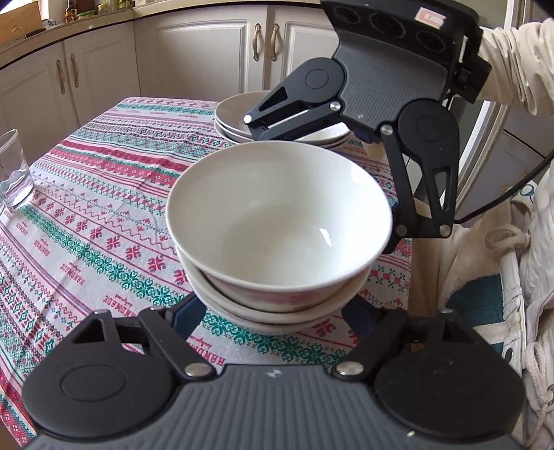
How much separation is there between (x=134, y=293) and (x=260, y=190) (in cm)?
12.7

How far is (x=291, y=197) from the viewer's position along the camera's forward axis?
0.163 metres

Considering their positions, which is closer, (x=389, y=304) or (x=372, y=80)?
(x=372, y=80)

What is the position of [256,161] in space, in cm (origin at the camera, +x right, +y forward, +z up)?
(-1.1, 15.7, 4.5)

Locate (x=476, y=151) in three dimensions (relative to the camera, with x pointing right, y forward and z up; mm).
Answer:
(538, 503, 218)

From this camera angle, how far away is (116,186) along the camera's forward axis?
0.260 m

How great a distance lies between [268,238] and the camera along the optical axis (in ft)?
0.512

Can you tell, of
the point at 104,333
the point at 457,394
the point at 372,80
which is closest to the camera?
the point at 457,394

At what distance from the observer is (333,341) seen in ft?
0.542

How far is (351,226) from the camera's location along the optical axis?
0.145m

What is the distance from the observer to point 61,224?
21.7 cm

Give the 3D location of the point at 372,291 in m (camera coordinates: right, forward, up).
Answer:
(0.078, 0.192, -0.047)

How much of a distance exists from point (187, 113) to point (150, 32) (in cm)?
80.5

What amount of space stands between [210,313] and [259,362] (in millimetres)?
49

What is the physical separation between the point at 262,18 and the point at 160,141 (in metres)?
0.655

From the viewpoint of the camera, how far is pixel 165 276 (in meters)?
0.191

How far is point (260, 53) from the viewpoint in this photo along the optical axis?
2.386 ft

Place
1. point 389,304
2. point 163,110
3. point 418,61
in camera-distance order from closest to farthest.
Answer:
point 418,61 → point 389,304 → point 163,110

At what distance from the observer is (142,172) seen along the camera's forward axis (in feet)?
0.917

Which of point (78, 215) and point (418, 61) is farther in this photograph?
point (78, 215)

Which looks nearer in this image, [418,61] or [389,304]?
[418,61]

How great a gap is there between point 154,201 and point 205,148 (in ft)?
0.364

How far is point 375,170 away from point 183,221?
26.5 centimetres
